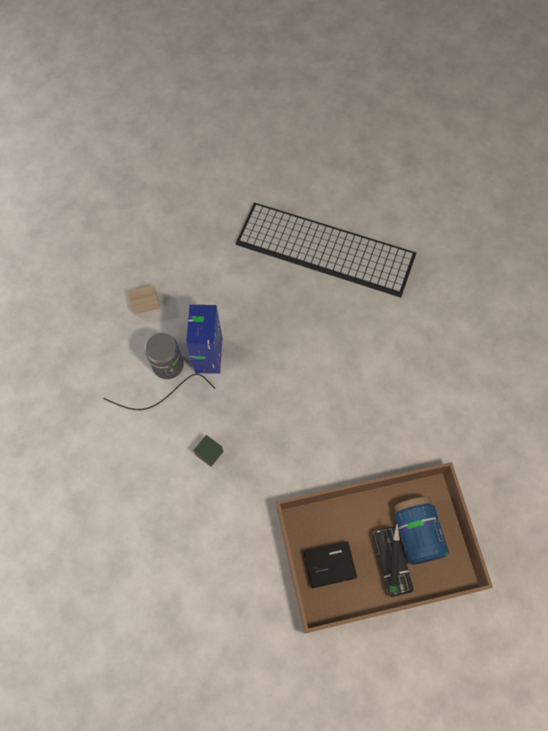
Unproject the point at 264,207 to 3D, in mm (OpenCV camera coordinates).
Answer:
(-25, -405, 1787)

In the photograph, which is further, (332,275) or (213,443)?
(332,275)

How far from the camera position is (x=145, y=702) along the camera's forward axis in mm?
1372

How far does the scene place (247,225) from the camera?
69.42 inches

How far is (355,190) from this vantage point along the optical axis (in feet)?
5.973

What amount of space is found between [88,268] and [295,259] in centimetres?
51.5

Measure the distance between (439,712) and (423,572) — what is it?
263mm

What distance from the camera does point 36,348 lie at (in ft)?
5.447

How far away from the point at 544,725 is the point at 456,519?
417mm

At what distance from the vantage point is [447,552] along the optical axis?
1409 mm

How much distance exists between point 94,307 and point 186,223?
321 mm

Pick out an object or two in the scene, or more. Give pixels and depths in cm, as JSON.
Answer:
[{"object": "can", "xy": [385, 558], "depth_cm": 142.2}]

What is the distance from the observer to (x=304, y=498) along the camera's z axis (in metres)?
1.448

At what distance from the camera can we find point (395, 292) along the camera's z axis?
1.692m

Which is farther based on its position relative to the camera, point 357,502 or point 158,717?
point 357,502

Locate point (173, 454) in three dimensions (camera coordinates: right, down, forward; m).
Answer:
(-0.224, 0.199, 1.560)

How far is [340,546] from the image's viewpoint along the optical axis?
1.448m
